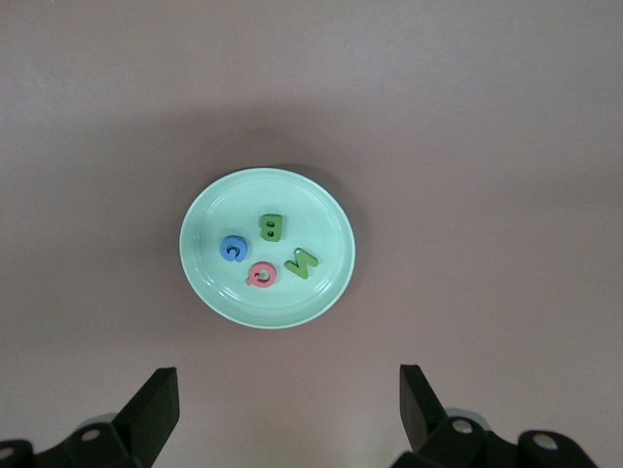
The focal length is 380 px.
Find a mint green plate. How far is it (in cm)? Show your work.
Pixel: (230, 207)
Endpoints: (180, 248), (354, 248)
Apparent span = 354 - 180 = 174 px
Actual span ≈ 19.7 cm
Depth = focal length · actual span / apparent span = 380 · 19.7 / 174 = 43.0 cm
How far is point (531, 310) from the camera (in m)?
0.478
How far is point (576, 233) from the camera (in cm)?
44.0
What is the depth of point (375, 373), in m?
0.517
